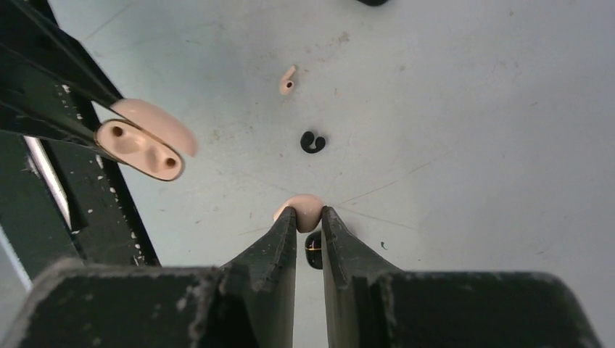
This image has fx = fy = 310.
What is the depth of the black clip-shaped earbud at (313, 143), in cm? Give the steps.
Physical span ≈ 2.6 cm
Endpoints: (301, 138), (322, 148)
Apparent span = sqrt((322 - 301)^2 + (148 - 138)^2) = 23 px
Distance = focal length * physical span / apparent span = 310 * 2.6 / 23 = 35.0 cm
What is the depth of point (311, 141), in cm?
33.4
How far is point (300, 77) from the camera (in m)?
0.329
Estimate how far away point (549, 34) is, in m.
0.347
